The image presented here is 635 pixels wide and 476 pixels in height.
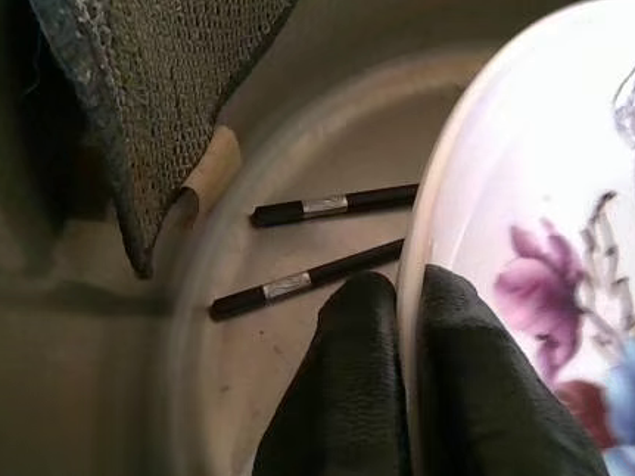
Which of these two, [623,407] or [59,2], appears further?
[623,407]

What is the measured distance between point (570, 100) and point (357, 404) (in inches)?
3.92

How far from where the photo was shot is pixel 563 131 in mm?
134

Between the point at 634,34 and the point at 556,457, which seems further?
the point at 634,34

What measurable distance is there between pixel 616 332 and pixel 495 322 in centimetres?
7.2

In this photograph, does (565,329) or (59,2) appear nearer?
(59,2)

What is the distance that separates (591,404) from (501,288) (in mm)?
33

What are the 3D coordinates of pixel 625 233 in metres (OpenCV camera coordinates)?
(0.076, -0.001, 0.142)

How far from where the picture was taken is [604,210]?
14.0 centimetres

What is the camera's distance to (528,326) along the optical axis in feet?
0.399

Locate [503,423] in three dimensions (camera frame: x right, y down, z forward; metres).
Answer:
(0.019, 0.019, 0.060)

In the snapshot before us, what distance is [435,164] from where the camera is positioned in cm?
9.6

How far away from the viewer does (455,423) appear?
0.205 ft

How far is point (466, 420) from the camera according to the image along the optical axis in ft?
0.202

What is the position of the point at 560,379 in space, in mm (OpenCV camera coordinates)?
(51, 29, 120)

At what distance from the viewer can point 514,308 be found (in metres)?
0.121

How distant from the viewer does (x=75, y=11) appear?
0.093 metres

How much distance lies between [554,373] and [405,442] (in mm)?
71

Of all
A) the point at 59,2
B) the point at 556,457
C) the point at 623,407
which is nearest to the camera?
the point at 556,457

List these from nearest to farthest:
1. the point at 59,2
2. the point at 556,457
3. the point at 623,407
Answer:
the point at 556,457 → the point at 59,2 → the point at 623,407

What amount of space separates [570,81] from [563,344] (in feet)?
0.190

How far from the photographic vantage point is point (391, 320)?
0.078 m
